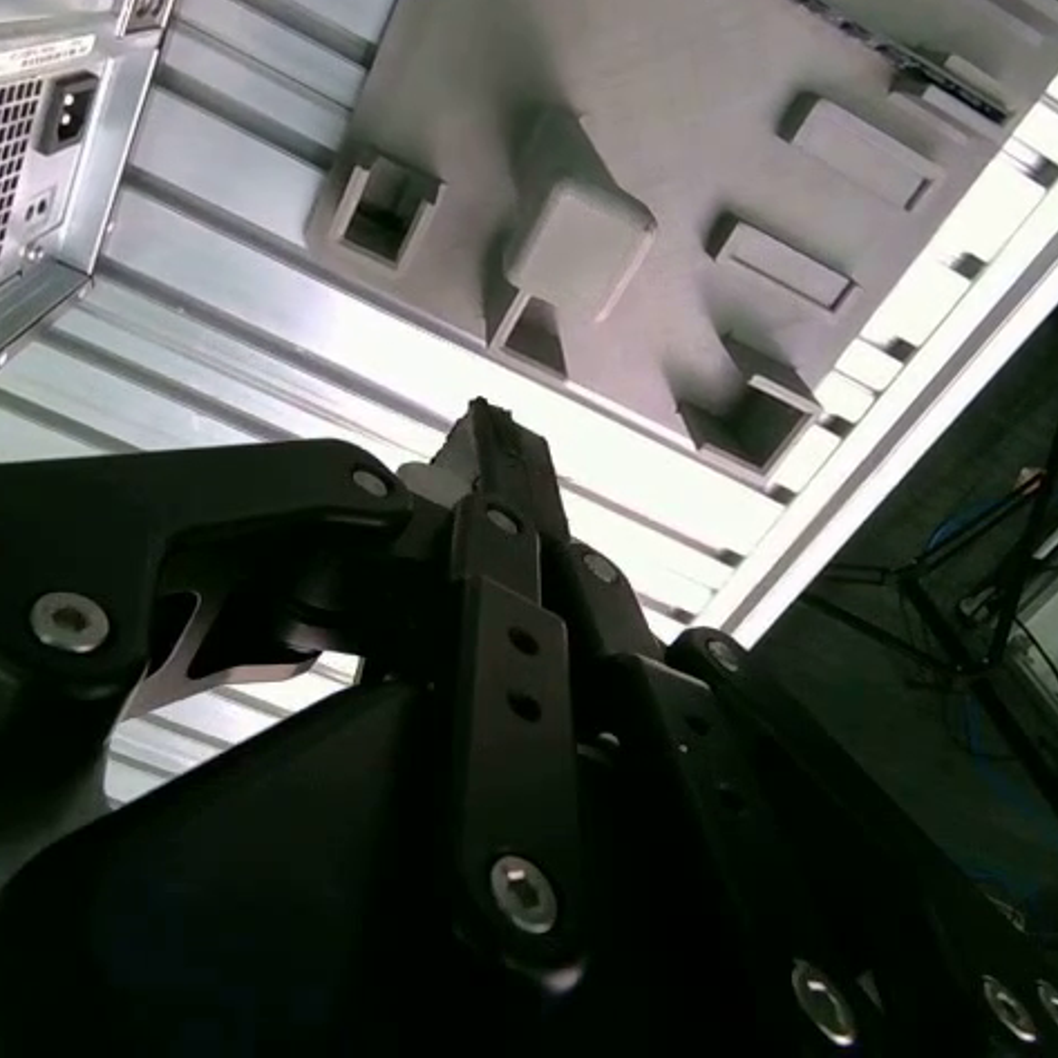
Okay, and how long is the grey holder block @ (893, 173)? A rough figure will do.
Around 6 cm, longest side.

